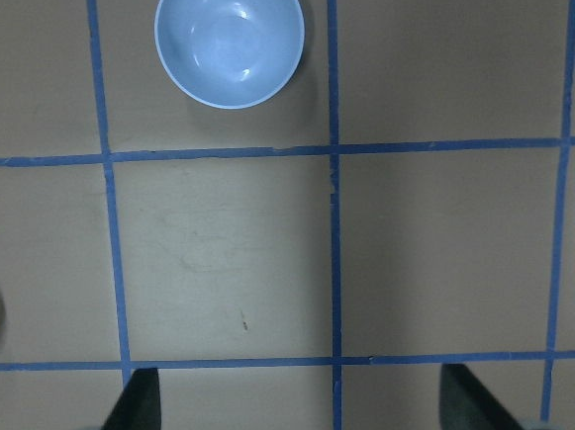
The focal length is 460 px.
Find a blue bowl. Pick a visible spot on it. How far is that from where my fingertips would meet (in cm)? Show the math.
Where the fingertips would meet: at (296, 375), depth ≈ 16.0 cm
Blue bowl: at (229, 27), depth ≈ 45.4 cm
Forward = object depth - fingertip depth = 45.4 - 16.0 = 29.4 cm
Right of the fingertips ≈ -4.4 cm
Down from the fingertips ≈ -24.0 cm
Total distance = sqrt(forward^2 + right^2 + down^2) = sqrt(29.4^2 + (-4.4)^2 + (-24.0)^2) = 38.2 cm
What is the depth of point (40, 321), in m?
0.52
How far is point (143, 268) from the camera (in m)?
0.51
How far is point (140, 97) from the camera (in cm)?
47.8
